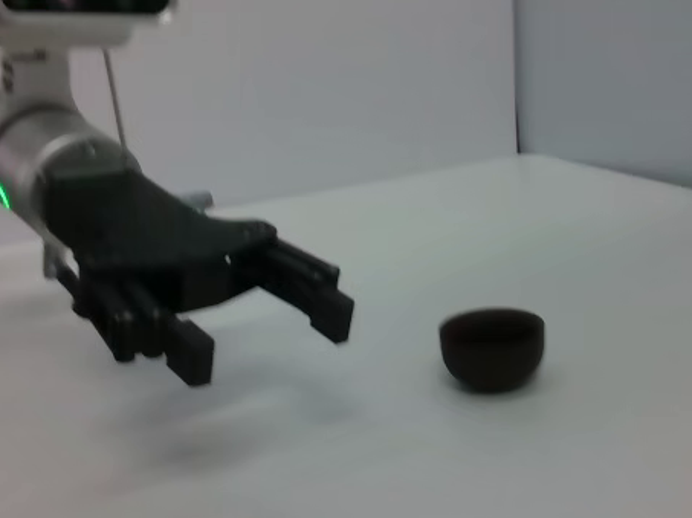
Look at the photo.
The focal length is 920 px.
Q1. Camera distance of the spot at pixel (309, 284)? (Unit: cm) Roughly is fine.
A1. 41 cm

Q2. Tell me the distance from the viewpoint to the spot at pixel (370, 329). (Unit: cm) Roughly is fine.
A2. 53 cm

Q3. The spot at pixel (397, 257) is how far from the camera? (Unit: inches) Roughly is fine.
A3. 26 in

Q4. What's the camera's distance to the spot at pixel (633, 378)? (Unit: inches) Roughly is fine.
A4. 17 in

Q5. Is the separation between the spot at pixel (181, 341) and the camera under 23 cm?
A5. No

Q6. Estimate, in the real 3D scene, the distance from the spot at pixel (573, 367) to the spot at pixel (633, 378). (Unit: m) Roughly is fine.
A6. 0.03 m

